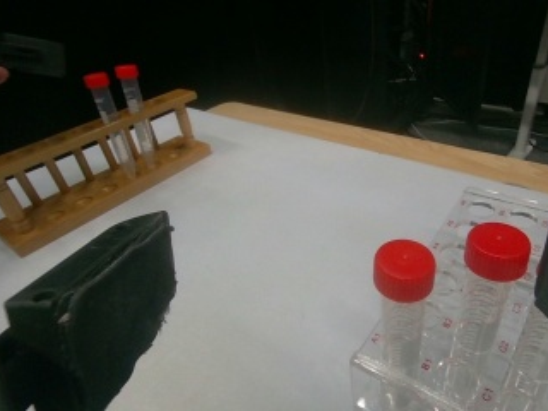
The z-distance from the camera to the wooden tube rack is 370 mm.
The breadth of the small red cap at (x=406, y=264) is about 19 mm.
Based on the photo, the length of the wooden tube rack is estimated at 218 mm.
Measured in 3D, the distance from the small red cap at (x=406, y=264) to the wooden tube rack at (x=33, y=225) is 398 mm.
The breadth of the wooden tube rack is about 89 mm.
Of the red screw cap at (x=96, y=79) and the small red cap at (x=406, y=264), the more distant from the viewpoint is the red screw cap.
